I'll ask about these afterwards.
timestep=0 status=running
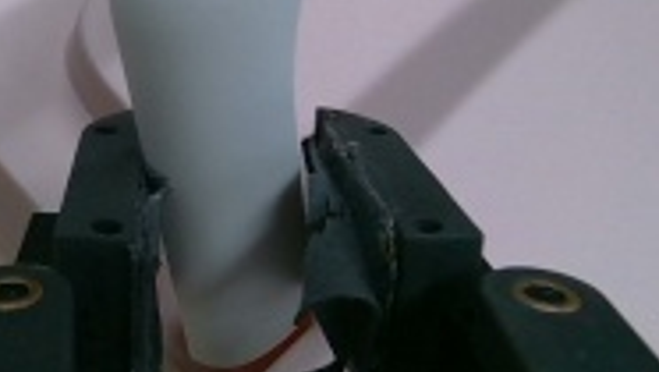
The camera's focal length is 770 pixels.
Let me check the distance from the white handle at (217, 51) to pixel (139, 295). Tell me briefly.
~2.6 cm
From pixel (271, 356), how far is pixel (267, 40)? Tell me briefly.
Somewhere around 4.2 cm.
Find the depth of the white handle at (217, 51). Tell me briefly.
The camera is 7.6 cm from the white handle at (217, 51).
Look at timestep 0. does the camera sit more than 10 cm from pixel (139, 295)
no
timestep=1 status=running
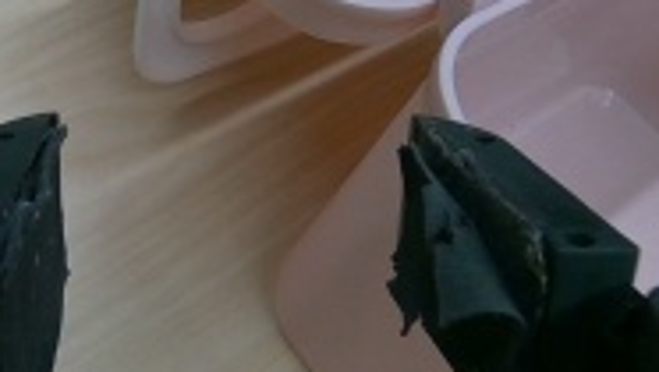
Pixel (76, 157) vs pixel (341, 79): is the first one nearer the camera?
yes
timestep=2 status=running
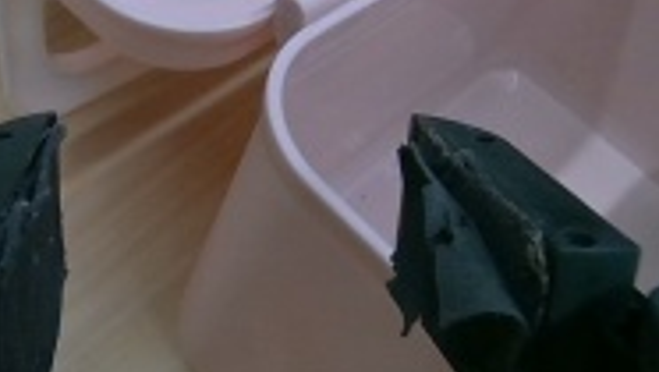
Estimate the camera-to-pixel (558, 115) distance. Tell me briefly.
Its depth is about 35.2 cm.
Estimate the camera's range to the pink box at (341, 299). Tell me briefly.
Its depth is about 16.1 cm.
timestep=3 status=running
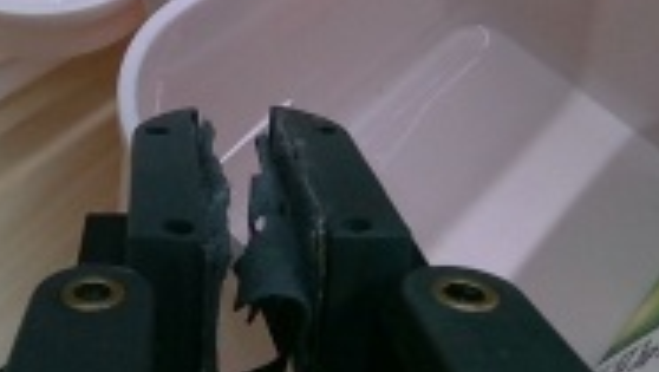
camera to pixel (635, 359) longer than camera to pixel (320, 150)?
yes
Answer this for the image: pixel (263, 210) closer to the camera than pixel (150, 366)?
no
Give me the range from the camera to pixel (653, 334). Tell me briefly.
Pixel (653, 334) sits about 23.9 cm away.
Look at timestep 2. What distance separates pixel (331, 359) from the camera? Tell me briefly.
Its depth is about 17.9 cm.
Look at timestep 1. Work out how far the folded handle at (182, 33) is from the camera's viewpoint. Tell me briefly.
It's roughly 25.3 cm from the lens.
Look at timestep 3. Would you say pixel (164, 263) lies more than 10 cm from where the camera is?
no
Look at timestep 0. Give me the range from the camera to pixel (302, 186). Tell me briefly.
I'd say 9.5 cm.
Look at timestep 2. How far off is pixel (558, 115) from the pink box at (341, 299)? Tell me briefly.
That's roughly 21.9 cm.
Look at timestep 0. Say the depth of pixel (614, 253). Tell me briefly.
Estimated at 14.1 cm.
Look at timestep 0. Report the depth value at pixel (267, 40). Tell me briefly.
Roughly 7.8 cm.
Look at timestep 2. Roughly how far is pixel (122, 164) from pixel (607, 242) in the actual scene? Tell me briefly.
~21.7 cm
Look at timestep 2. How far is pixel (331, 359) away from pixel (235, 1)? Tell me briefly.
I get 8.3 cm.
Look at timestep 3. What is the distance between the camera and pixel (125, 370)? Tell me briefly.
About 6.2 cm.
